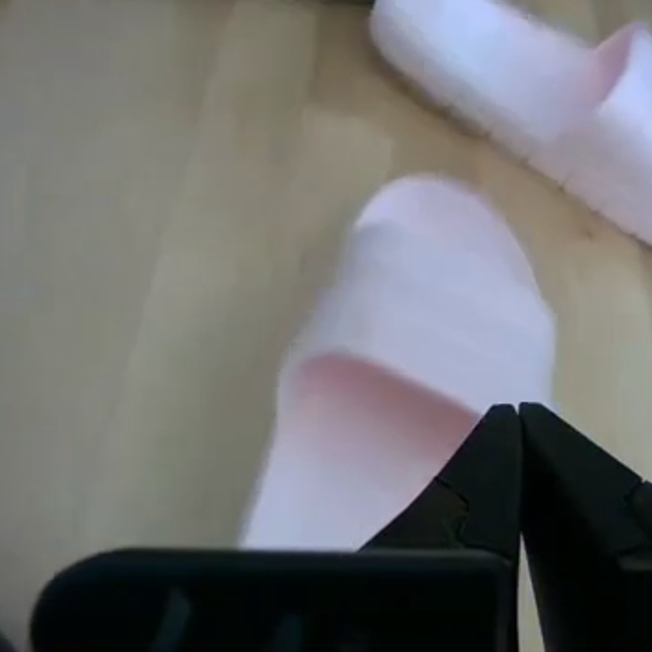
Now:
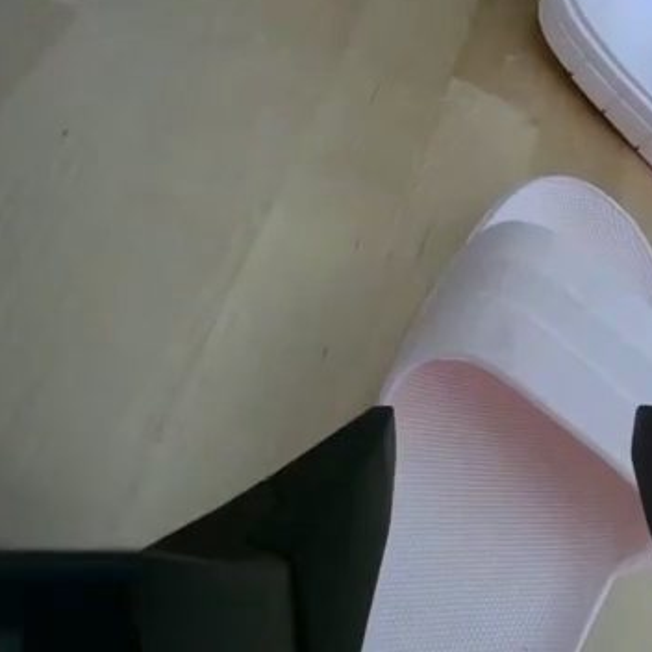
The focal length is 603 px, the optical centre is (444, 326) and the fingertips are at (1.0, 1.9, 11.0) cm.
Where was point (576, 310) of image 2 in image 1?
[433, 290]
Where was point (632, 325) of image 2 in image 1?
[487, 293]
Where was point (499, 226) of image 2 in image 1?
[361, 231]
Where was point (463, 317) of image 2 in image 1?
[330, 316]
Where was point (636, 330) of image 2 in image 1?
[491, 297]
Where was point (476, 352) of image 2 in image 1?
[343, 344]
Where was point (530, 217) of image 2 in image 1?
[388, 218]
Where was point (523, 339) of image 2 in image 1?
[385, 326]
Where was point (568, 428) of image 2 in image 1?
[437, 392]
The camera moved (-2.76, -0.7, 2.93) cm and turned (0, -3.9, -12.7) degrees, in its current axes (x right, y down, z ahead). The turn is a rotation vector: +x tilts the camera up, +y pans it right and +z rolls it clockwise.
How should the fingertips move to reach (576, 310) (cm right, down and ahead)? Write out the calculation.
In image 1: (433, 290)
Lens distortion: small
Without the rotation = (433, 290) rotated by (0, 3.9, 12.7) degrees = (482, 293)
Parallax in x = 482 − 576 = -94 px
Pixels from centre = 482 − 444 = 38 px
Depth = (focal length × move right − pixels from centre × move ahead) / parallax = (603 × (-2.76) − 38 × 2.93) / (-94) = (-1664.28 − 111.34) / (-94) = -1775.62 / (-94) = 18.9 cm
Right of the camera = (x − centre x) × depth / focal length = (576 − 444) × 18.9 / 603 = 4.1 cm
Down from the camera = (y − centre y) × depth / focal length = (310 − 326) × 18.9 / 603 = -0.5 cm
Offset = (right, down, depth) − fingertips = (4.1, -0.5, 18.9) − (1.0, 1.9, 11.0) = (3.1, -2.4, 7.9) cm
Would closing now pinch that exact spot? no
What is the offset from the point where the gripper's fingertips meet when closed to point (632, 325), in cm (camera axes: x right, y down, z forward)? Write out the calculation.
In image 1: (487, 293)
Lens distortion: small
Without the rotation = (487, 293) rotated by (0, 3.9, 12.7) degrees = (534, 308)
Parallax in x = 534 − 632 = -98 px
Pixels from centre = 534 − 444 = 90 px
Depth = (focal length × move right − pixels from centre × move ahead) / parallax = (603 × (-2.76) − 90 × 2.93) / (-98) = (-1664.28 − 263.7) / (-98) = -1927.98 / (-98) = 19.7 cm
Right of the camera = (x − centre x) × depth / focal length = (632 − 444) × 19.7 / 603 = 6.1 cm
Down from the camera = (y − centre y) × depth / focal length = (325 − 326) × 19.7 / 603 = 0.0 cm
Offset = (right, down, depth) − fingertips = (6.1, 0.0, 19.7) − (1.0, 1.9, 11.0) = (5.1, -1.9, 8.7) cm
Would closing now pinch that exact spot? no
